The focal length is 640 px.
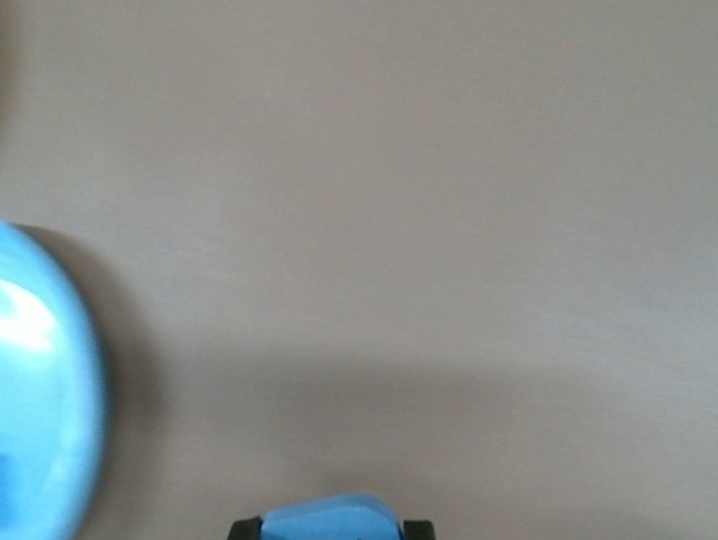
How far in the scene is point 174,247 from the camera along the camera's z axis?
0.287m

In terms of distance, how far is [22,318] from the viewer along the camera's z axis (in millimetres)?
298

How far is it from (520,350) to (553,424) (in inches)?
1.21

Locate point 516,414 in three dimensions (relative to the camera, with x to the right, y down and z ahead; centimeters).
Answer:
(6.1, 5.6, 24.1)

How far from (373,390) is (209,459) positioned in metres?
0.078

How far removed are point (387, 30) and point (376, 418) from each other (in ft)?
0.530

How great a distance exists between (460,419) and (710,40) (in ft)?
0.566

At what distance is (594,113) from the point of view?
0.822 ft

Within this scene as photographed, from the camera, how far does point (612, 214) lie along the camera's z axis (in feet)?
0.798

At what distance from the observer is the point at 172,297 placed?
28.4 cm

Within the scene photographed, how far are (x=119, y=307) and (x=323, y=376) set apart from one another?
10.1 cm

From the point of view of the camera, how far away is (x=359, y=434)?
0.834 feet

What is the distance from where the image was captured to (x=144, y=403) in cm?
28.0

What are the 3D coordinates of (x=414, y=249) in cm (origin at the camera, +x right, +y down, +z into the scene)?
(2.3, -0.8, 26.0)

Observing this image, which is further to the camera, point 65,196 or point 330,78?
point 65,196

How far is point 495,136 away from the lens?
259 mm

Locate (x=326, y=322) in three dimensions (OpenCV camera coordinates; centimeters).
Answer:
(-1.3, 2.2, 26.5)

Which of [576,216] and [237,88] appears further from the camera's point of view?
[237,88]

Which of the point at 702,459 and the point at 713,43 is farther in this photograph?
the point at 713,43

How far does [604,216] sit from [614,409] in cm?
7.3

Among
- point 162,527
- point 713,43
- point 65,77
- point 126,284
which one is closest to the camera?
point 713,43

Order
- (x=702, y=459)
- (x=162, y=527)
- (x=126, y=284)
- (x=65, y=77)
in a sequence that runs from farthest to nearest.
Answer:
(x=65, y=77) > (x=126, y=284) > (x=162, y=527) > (x=702, y=459)

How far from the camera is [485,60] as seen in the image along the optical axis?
26.4cm
